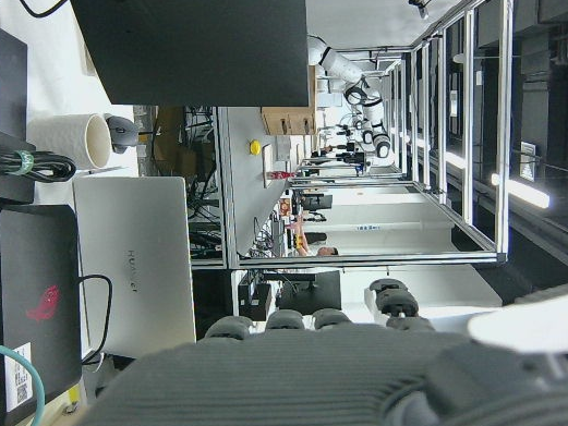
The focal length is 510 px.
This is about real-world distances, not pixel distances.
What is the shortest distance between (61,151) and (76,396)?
391 millimetres

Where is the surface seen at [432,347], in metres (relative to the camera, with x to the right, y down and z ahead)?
(0.028, 0.025, 0.095)

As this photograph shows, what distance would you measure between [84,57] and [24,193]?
0.26 m

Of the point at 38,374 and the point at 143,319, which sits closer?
the point at 38,374

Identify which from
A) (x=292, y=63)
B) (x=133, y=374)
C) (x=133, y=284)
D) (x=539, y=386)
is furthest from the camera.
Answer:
(x=133, y=284)

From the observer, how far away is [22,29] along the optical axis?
0.70m

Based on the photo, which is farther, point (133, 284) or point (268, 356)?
point (133, 284)

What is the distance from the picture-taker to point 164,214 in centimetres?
81.9

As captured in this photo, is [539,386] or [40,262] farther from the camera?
[40,262]

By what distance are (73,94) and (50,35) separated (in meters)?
0.09

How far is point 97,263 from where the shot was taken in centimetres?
86.0

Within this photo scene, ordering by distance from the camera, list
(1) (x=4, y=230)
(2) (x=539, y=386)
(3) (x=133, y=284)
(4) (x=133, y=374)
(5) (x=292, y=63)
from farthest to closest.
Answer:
(3) (x=133, y=284) > (5) (x=292, y=63) > (1) (x=4, y=230) > (4) (x=133, y=374) > (2) (x=539, y=386)

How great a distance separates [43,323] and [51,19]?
17.23 inches

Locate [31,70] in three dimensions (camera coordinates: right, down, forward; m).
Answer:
(-0.357, -0.202, 0.718)

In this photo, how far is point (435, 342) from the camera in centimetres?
9.7

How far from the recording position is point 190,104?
0.83m

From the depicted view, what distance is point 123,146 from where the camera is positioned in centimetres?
84.2

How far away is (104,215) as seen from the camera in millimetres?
838

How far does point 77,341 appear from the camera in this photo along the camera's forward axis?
2.592 ft

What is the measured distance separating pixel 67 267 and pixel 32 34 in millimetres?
336

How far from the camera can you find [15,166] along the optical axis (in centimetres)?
60.1

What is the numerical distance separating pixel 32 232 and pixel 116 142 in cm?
21.0

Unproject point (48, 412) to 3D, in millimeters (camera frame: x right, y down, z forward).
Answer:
(-337, 286, 738)
